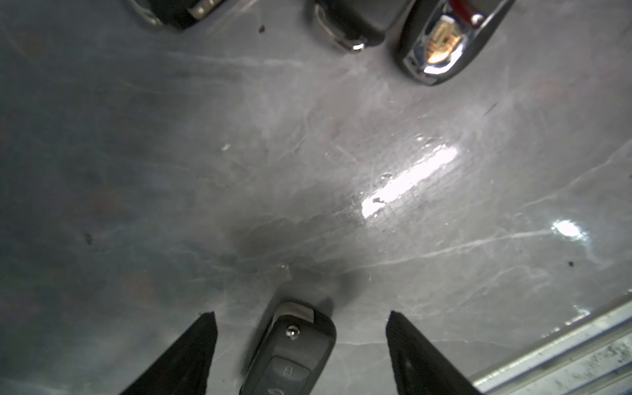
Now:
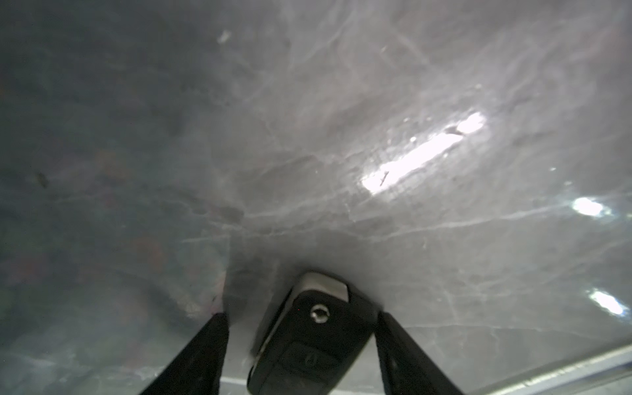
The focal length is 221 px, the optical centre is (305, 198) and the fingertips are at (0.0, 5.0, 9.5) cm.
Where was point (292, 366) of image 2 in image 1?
[274, 378]
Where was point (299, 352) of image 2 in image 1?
[278, 365]
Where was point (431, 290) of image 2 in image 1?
[380, 312]
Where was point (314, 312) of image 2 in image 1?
[288, 332]
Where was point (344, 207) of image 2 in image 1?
[309, 252]
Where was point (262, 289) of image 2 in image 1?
[250, 316]
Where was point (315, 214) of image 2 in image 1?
[289, 258]
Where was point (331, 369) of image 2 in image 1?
[304, 379]
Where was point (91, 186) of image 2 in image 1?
[124, 242]
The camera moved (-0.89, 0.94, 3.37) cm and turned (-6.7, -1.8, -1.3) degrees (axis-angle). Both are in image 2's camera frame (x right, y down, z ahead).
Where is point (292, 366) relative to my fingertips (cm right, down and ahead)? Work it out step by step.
In image 1: (274, 378)
Lens distortion: small
Corrected for the turn = (274, 378) rotated by (6.7, 1.8, 1.3) degrees = (280, 337)
Parallax in y = 337 - 366 = -29 px
Pixels from centre = 337 - 198 = 139 px
Depth = (focal length · move down - pixels from centre · move ahead) / parallax = (221 · 0.94 - 139 · 3.37) / (-29) = (207.74 - 468.43) / (-29) = -260.69 / (-29) = 9.0 cm
Right of the camera ≈ -0.5 cm
Down from the camera ≈ 6.4 cm
From the fingertips = (right, down, depth) - fingertips = (-0.5, 6.4, 9.0) - (0.0, 5.0, 9.5) = (-0.5, 1.4, -0.5) cm
Between the fingers? yes
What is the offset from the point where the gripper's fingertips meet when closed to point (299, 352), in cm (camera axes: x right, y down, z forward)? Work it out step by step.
In image 1: (278, 365)
Lens distortion: small, but non-square pixels can throw off triangulation
Depth by eye ≈ 8.2 cm
Right of the camera ≈ -0.2 cm
Down from the camera ≈ 5.3 cm
From the fingertips = (right, down, depth) - fingertips = (-0.2, 5.3, 8.2) - (0.0, 5.0, 9.5) = (-0.2, 0.3, -1.3) cm
Between the fingers? yes
